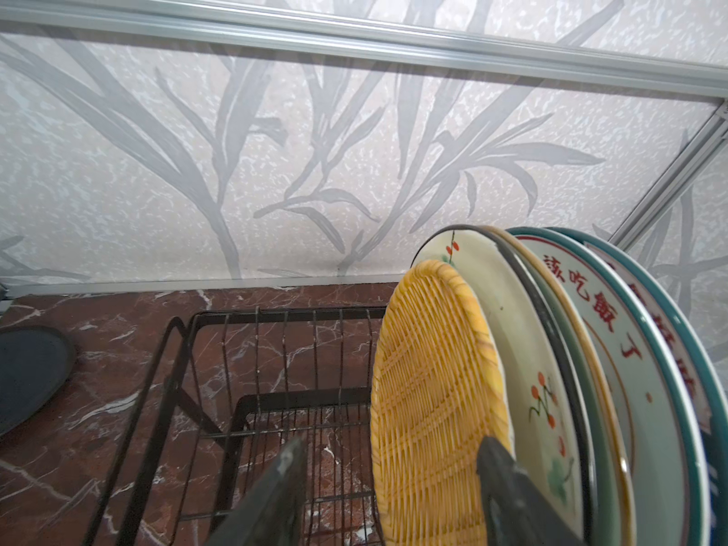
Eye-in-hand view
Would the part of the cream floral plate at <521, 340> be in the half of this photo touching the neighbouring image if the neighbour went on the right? yes
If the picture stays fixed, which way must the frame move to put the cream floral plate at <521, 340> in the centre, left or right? right
